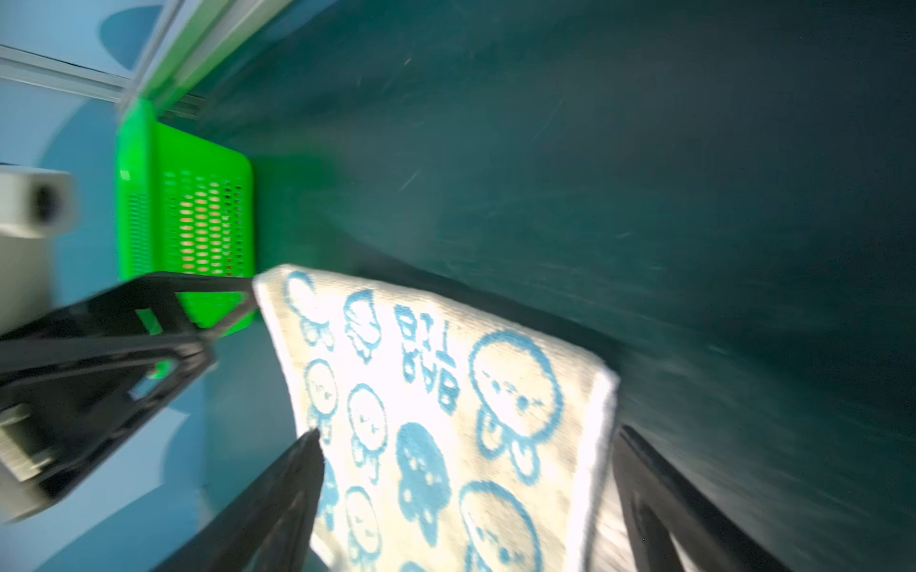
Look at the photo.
[INFO] fingertip-to-green basket seen at (186, 211) distance: 37.1 centimetres
[INFO] the RABBIT-lettered towel seen at (459, 410) along-axis offset from fingertips: 5.8 centimetres
